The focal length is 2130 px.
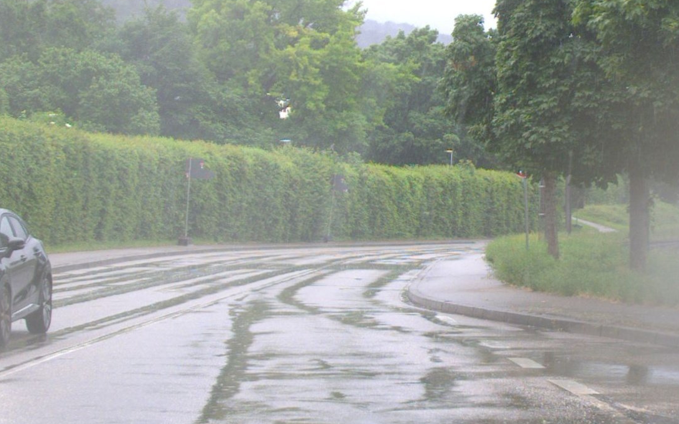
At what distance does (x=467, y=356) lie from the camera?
21950 mm

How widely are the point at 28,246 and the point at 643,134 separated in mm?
18021

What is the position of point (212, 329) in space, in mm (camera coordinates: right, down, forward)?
(-1538, 1419, 25876)

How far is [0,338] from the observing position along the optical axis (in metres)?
23.7

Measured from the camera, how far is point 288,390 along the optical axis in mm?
17295

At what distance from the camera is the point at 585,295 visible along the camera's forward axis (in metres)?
33.4

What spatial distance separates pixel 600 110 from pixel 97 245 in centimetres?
3244

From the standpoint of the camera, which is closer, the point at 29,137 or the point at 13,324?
the point at 13,324

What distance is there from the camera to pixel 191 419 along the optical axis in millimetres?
15128

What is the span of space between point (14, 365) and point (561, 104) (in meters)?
19.0

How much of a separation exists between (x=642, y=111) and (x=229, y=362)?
58.0 feet

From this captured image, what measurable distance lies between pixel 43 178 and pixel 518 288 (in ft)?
95.6

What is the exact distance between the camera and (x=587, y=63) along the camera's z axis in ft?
121

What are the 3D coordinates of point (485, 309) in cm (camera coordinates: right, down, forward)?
(220, 146, 3210)

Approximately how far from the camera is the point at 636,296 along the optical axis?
31748 millimetres

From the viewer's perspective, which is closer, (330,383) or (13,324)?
(330,383)

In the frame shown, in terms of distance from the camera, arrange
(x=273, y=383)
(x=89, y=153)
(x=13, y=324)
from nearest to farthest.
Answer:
(x=273, y=383), (x=13, y=324), (x=89, y=153)

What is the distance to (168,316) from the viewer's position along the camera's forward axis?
94.0 ft

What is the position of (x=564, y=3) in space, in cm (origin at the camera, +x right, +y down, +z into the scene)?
(393, -362, 3718)

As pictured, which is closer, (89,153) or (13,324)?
(13,324)

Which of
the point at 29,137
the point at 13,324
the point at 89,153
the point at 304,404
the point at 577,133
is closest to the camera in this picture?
the point at 304,404

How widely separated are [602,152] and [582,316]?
29.4 ft

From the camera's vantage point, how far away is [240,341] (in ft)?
77.3
